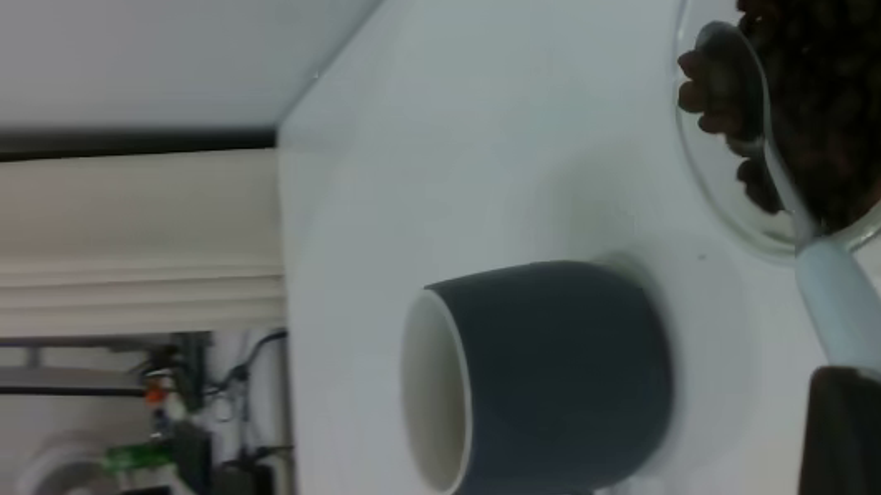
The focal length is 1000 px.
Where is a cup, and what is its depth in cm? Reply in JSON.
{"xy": [539, 376], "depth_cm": 36.1}
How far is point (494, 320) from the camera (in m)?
0.37
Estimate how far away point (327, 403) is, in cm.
83.1
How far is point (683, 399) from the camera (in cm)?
38.6
